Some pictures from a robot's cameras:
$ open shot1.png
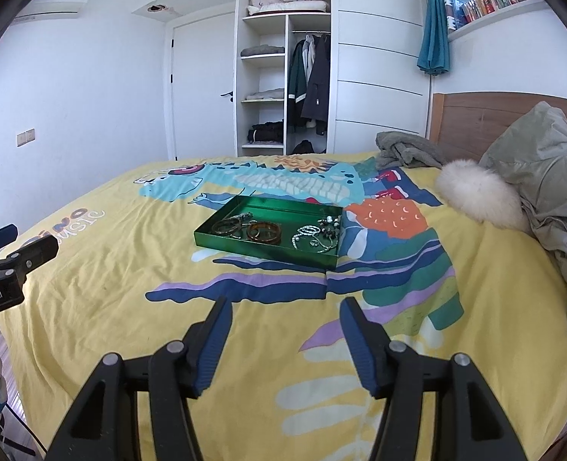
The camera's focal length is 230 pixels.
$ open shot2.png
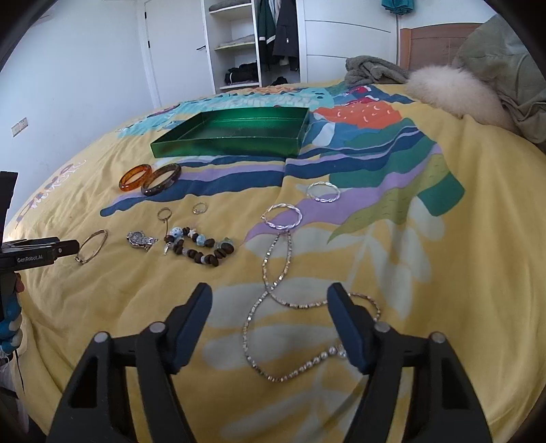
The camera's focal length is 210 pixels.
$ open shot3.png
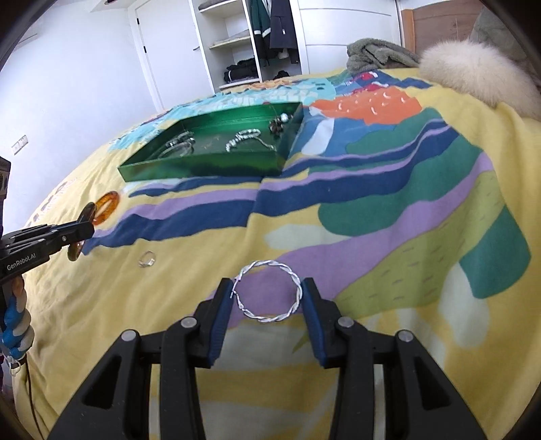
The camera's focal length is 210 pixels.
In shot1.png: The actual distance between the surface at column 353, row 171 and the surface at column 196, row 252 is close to 79 cm.
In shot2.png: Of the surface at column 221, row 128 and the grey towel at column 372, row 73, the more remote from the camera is the grey towel at column 372, row 73.
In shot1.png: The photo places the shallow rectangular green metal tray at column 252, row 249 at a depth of 45 cm.
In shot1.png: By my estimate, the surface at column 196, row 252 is 46 cm from the camera.
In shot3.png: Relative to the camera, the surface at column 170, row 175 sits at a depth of 27 cm.
